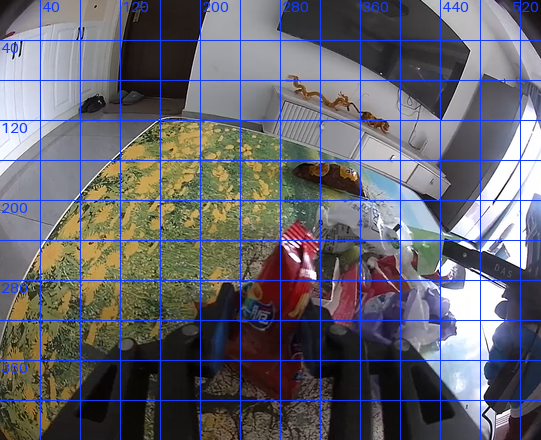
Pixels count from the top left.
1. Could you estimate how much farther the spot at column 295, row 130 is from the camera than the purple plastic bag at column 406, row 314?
3.9 feet.
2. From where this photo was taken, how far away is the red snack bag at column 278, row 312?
Close to 0.3 feet.
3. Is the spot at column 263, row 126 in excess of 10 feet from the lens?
No.
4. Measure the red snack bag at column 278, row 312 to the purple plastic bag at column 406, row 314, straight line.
Around 0.3 feet.
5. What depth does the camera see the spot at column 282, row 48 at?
It's about 3.7 feet away.
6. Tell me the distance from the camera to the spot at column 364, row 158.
4.8 feet.
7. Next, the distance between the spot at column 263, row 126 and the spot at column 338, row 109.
approx 1.8 feet
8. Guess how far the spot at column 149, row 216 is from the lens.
Estimated at 0.6 feet.
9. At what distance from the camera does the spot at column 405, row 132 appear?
I'd estimate 5.2 feet.
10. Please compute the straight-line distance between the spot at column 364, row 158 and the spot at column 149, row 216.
I get 5.2 feet.
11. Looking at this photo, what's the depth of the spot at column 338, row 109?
It's about 4.4 feet away.
